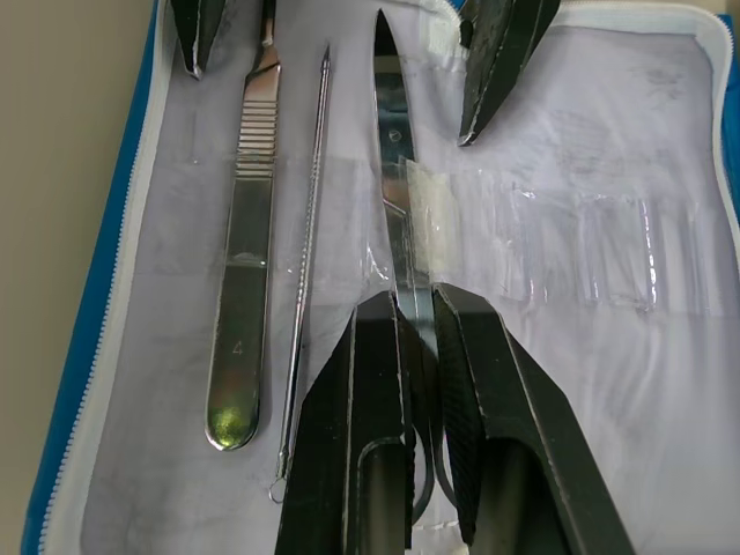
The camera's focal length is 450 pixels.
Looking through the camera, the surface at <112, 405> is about 10.1 centimetres away.
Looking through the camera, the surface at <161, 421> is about 10.1 centimetres away.
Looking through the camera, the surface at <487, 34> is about 12.3 centimetres away.
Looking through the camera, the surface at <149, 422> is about 10.0 centimetres away.
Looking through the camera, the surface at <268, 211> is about 11.5 centimetres away.
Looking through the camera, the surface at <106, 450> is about 9.8 centimetres away.
